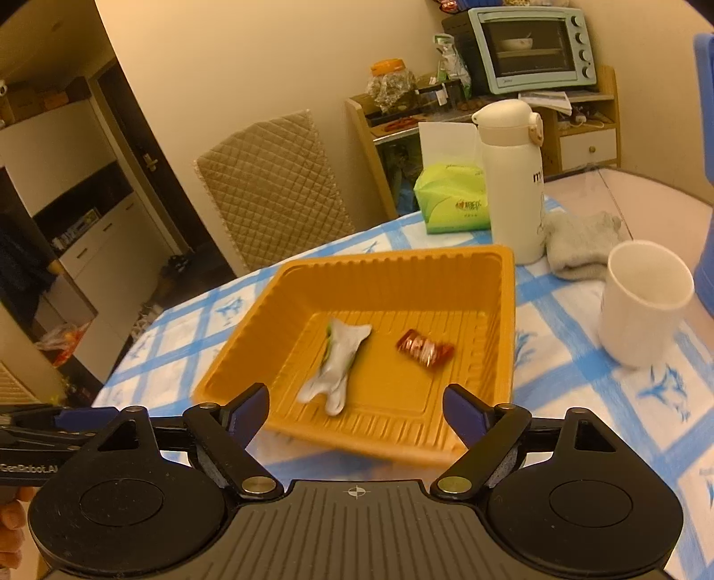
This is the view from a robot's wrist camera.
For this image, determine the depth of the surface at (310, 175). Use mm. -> Looks like 1037 millimetres.
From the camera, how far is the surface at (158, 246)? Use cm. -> That's 265.8 centimetres.
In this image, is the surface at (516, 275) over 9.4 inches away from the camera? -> yes
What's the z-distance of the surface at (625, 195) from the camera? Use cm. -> That's 39.1 centimetres.
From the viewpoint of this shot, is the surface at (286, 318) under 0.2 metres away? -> no
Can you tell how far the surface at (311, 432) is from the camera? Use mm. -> Around 220 millimetres.
